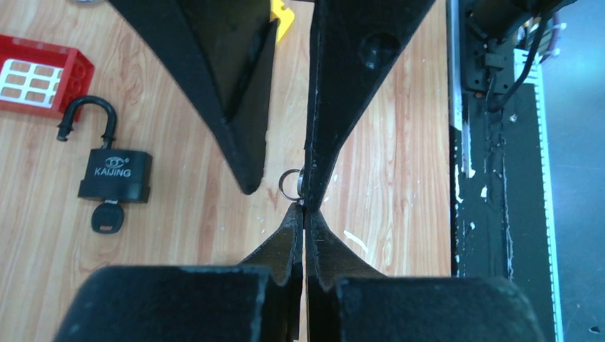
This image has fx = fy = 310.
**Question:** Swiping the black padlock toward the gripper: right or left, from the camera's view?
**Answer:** Right

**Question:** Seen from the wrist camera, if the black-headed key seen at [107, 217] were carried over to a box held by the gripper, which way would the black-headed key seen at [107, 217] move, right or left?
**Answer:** Right

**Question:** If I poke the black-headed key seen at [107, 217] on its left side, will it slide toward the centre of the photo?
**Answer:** Yes

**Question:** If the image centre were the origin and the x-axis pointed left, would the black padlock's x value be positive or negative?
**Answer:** Positive

